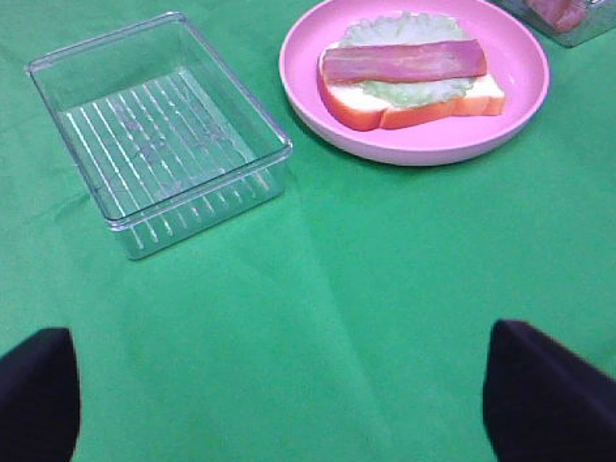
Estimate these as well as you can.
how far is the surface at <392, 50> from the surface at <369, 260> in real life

The Euclidean distance from the surface at <369, 260> to the surface at <392, 50> measures 190 millimetres.

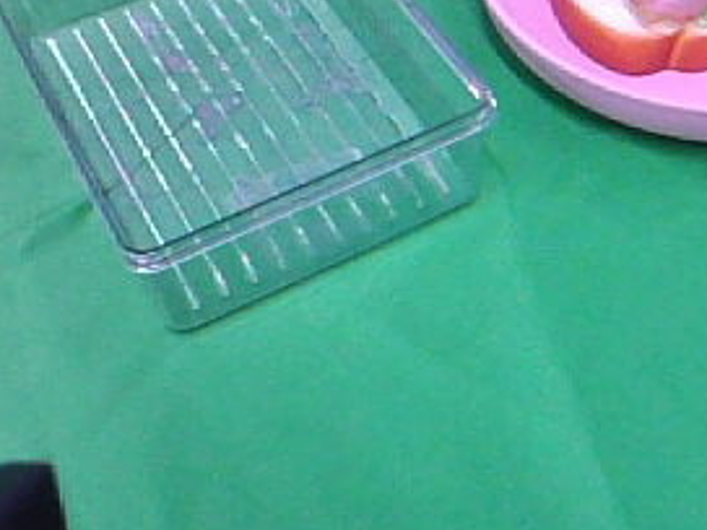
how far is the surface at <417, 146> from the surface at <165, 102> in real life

The Euclidean distance from the surface at <165, 102> to the surface at <417, 146> measures 133 millimetres.

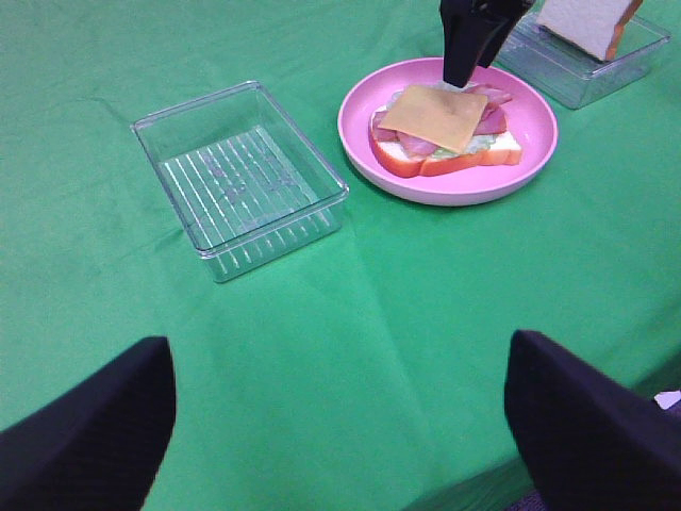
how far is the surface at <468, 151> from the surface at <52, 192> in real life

The Euclidean distance from the surface at <52, 192> to the surface at <468, 151> measures 401 millimetres.

